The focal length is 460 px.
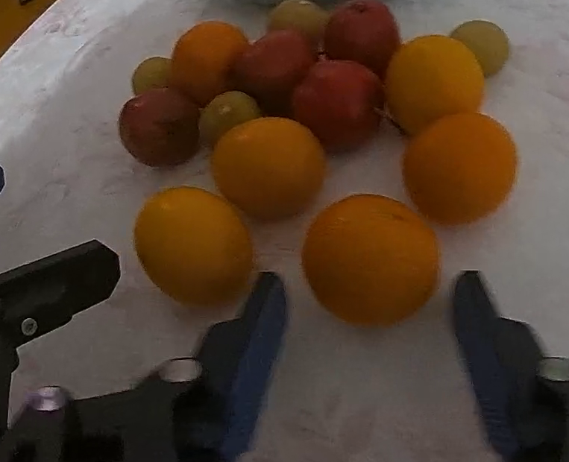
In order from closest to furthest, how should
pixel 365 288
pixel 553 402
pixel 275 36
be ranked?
pixel 553 402, pixel 365 288, pixel 275 36

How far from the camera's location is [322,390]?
12.5 cm

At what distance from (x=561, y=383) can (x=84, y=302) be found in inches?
4.78

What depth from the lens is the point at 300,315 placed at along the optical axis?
0.452ft

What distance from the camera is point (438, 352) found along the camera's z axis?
0.393 ft

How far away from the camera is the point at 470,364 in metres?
0.090

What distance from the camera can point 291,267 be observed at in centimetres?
14.6

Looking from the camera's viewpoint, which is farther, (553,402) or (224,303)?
(224,303)

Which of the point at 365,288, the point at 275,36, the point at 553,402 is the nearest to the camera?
the point at 553,402

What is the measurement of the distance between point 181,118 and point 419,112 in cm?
8.6

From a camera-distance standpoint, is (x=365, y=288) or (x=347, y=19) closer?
(x=365, y=288)

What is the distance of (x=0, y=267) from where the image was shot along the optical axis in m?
0.186

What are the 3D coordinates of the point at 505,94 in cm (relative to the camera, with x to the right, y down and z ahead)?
(8.2, -5.1, 15.3)

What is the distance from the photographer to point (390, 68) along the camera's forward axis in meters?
0.142

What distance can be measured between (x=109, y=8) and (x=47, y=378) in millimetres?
239

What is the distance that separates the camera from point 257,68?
0.518ft

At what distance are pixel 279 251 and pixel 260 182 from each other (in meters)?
0.025

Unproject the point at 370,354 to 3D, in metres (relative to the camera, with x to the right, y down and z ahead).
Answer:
(0.023, 0.035, 0.126)

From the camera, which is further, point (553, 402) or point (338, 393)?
point (338, 393)

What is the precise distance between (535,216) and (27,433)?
0.145 m

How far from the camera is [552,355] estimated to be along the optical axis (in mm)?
108

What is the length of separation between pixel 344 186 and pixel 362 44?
5.1cm

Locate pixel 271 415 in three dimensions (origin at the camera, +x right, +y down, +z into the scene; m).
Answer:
(-0.006, 0.053, 0.126)
